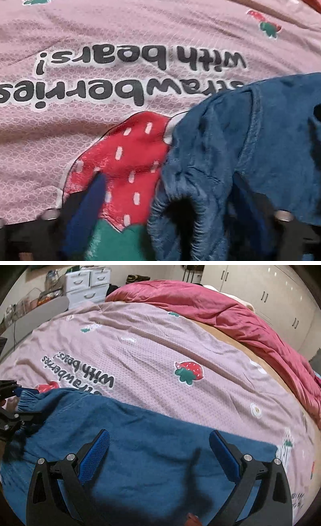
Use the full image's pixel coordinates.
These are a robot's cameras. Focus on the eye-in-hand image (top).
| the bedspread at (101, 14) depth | 163mm |
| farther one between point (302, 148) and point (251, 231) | point (302, 148) |
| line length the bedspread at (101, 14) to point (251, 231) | 203mm |
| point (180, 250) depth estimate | 81mm |
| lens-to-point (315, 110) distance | 144mm |
